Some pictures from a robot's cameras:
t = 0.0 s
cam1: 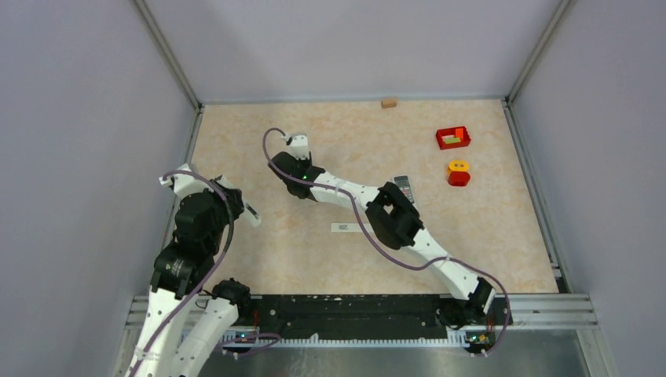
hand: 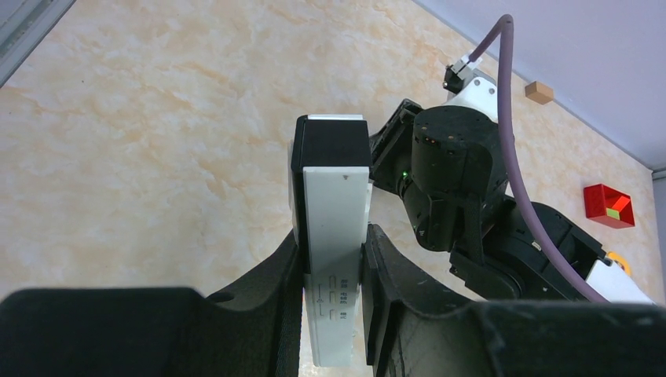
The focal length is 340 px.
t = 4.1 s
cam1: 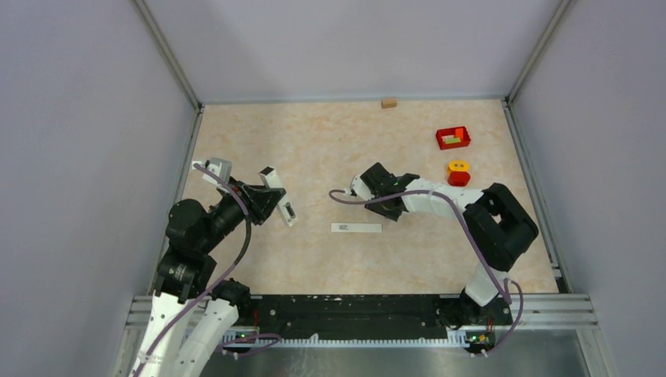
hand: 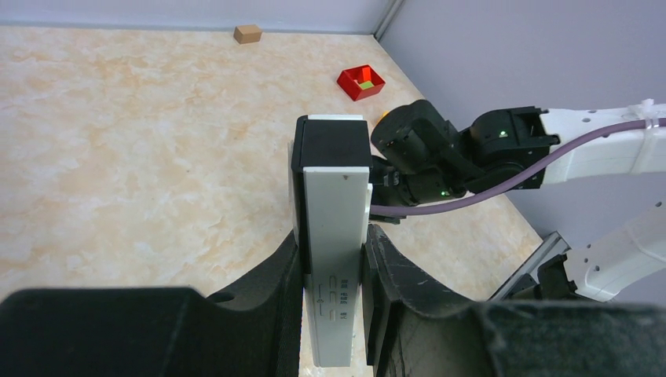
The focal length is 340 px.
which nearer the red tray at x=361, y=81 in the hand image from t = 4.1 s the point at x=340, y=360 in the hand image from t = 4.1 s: The point at x=340, y=360 in the hand image from t = 4.1 s.
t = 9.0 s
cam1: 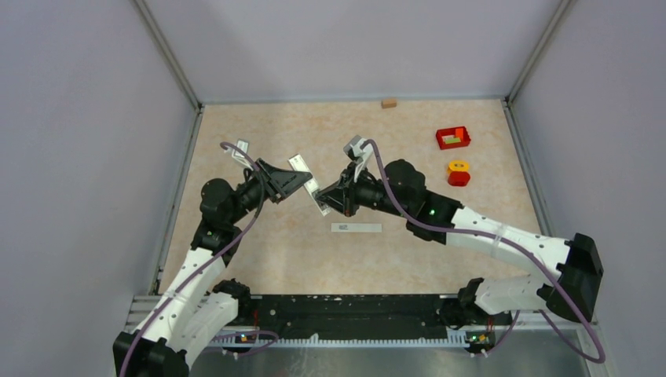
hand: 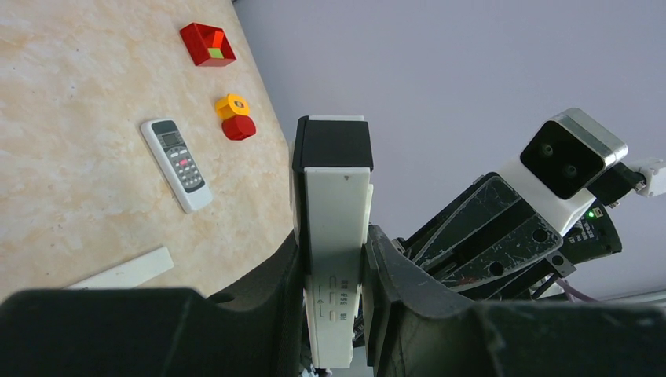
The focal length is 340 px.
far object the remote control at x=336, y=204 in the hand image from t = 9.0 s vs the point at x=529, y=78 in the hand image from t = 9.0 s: The point at x=529, y=78 in the hand image from t = 9.0 s.
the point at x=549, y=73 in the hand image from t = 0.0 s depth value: 68.1 cm.
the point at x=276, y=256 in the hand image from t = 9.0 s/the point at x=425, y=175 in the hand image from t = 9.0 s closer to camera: The point at x=276, y=256 in the hand image from t = 9.0 s.
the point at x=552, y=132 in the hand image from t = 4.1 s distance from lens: 32.1 cm.
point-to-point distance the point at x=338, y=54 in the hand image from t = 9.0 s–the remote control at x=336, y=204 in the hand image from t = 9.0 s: 80.7 cm.
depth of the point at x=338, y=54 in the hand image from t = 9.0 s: 83.4 cm.
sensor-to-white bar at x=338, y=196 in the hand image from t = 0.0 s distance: 9.8 cm.
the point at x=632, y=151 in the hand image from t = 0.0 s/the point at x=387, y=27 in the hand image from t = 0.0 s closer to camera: The point at x=387, y=27 in the hand image from t = 0.0 s.
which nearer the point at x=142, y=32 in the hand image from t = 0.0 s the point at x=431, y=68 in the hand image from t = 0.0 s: The point at x=142, y=32 in the hand image from t = 0.0 s.
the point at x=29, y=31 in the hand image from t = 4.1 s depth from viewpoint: 49.1 cm.
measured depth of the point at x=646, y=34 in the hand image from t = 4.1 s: 60.4 cm.
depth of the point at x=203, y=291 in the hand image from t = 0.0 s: 34.0 cm.
